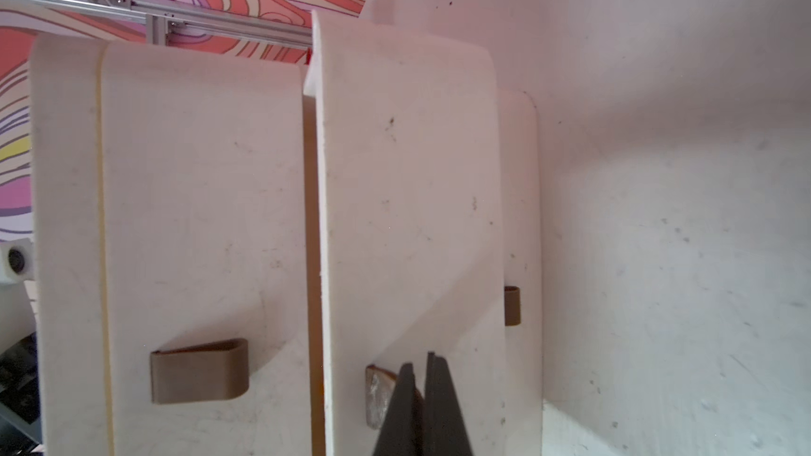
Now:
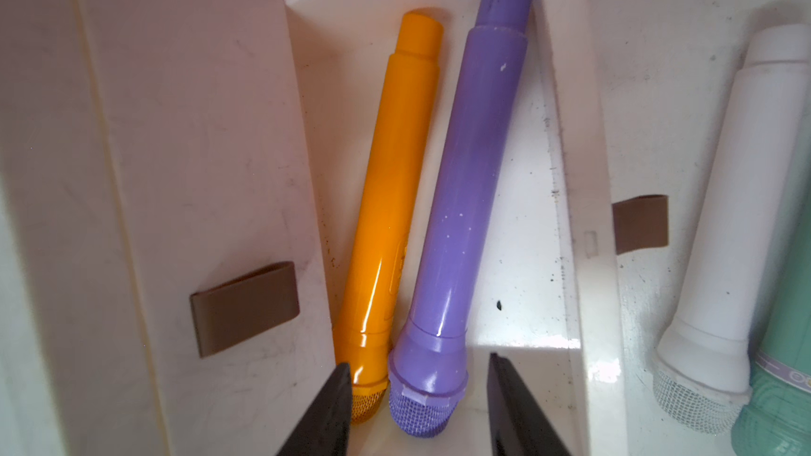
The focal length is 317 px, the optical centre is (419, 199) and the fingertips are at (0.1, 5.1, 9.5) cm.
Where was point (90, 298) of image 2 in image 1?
[71, 342]
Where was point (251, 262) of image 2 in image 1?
[217, 334]
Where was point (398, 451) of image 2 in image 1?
out of view
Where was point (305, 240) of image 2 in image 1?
[286, 320]
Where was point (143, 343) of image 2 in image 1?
[104, 380]
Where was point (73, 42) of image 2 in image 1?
[92, 174]
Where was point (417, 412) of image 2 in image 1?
out of view
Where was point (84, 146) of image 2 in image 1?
[87, 241]
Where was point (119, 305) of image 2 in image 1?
[90, 350]
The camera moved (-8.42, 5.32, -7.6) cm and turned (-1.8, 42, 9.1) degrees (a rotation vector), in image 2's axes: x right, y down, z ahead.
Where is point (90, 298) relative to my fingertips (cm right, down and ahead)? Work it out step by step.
Same point in image 1: (71, 342)
Lens distortion: small
Corrected for the turn = (71, 342) rotated by (1.8, -42, -9.1) degrees = (-8098, 4078)
Disparity in x = -8098 - 90 = -8188 px
Pixels from centre = -8098 - 419 = -8517 px
Depth = (focal length * move right - pixels from centre * move ahead) / disparity = (317 * (-8.42) - (-8517) * (-7.6)) / (-8188) = (-2669.14 - 64729.2) / (-8188) = -67398.34 / (-8188) = 8.2 cm
Right of the camera ≈ -8.6 cm
Down from the camera ≈ 2.4 cm
From the fingertips = (right, down, depth) - fingertips = (-8.6, 2.4, 8.2) - (0.1, 5.1, 9.5) = (-8.7, -2.7, -1.3) cm
Between the fingers? no
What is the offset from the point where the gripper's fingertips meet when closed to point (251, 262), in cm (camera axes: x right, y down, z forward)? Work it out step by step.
Same point in image 1: (217, 334)
Lens distortion: small
Corrected for the turn = (217, 334) rotated by (1.8, -42, -9.1) degrees = (-541, 685)
Disparity in x = -541 - 251 = -792 px
Pixels from centre = -541 - 419 = -960 px
Depth = (focal length * move right - pixels from centre * move ahead) / disparity = (317 * (-8.42) - (-960) * (-7.6)) / (-792) = (-2669.14 - 7296) / (-792) = -9965.14 / (-792) = 12.6 cm
Right of the camera ≈ -6.7 cm
Down from the camera ≈ 2.3 cm
From the fingertips = (right, down, depth) - fingertips = (-6.7, 2.3, 12.6) - (0.1, 5.1, 9.5) = (-6.8, -2.8, 3.1) cm
Between the fingers? no
